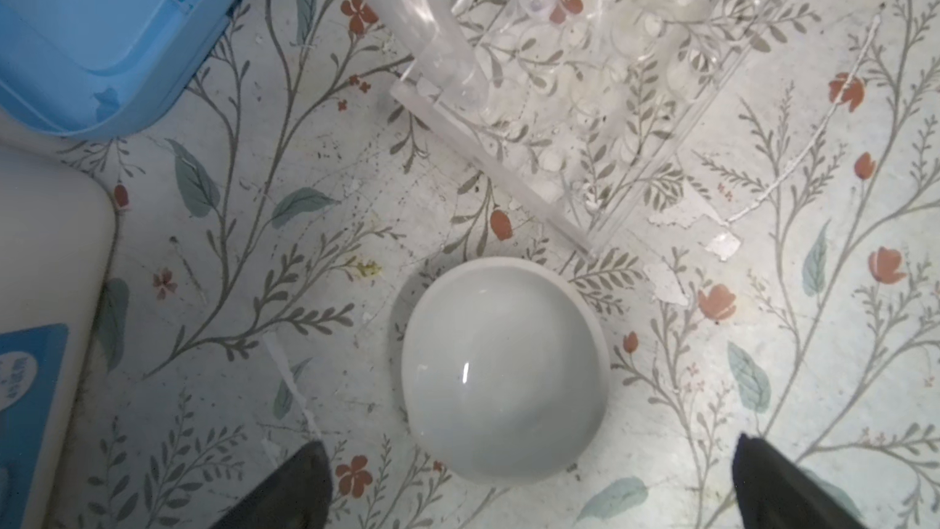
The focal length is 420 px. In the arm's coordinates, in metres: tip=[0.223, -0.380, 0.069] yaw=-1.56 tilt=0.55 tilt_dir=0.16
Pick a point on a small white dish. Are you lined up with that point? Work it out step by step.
Small white dish: at (503, 369)
Going straight down, the gripper lands at: (541, 401)
Gap right in the image ≈ -0.013 m
Gap up in the image ≈ 0.009 m
Image right, in the arm's axes = (cos(yaw), sin(yaw)) = (cos(-1.56), sin(-1.56)) = (0.011, -1.000)
Image up, in the arm's axes = (-sin(yaw), cos(yaw)) = (1.000, 0.011)
Move = gap right × image right + gap up × image up = -0.013 × (0.011, -1.000) + 0.009 × (1.000, 0.011) = (0.009, 0.013) m
Target = tip + move = (0.223, -0.380) + (0.009, 0.013) = (0.232, -0.367) m
Length of the move = √(0.009² + 0.013²) = 0.016 m
Lined up (within 0.02 m)? 0.016 < 0.02, so yes
